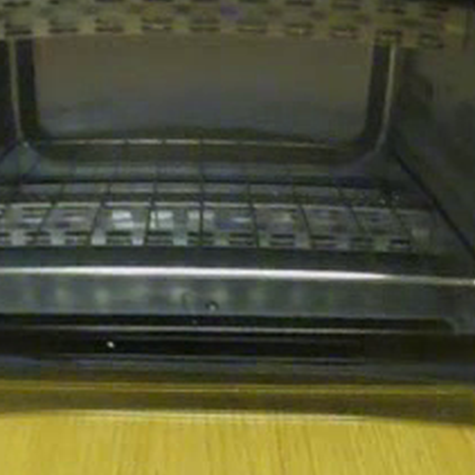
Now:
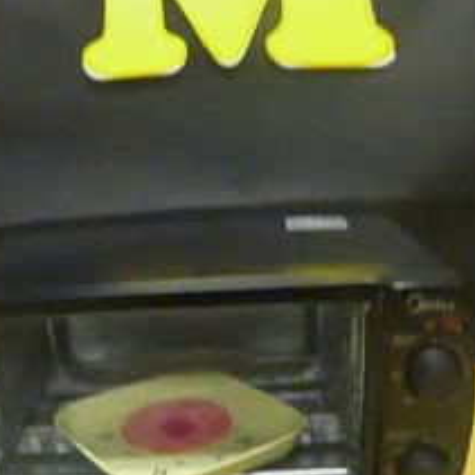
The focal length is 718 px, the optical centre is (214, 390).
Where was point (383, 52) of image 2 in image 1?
out of view
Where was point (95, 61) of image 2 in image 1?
out of view
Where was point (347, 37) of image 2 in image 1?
out of view
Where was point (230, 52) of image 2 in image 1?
out of view
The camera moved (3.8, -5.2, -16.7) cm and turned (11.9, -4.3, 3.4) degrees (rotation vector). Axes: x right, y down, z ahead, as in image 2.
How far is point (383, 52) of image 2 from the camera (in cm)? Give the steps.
In image 1: out of view, so can't triangulate
Depth ≈ 66.2 cm
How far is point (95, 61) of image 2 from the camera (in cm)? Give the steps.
In image 1: out of view, so can't triangulate
Depth ≈ 65.6 cm
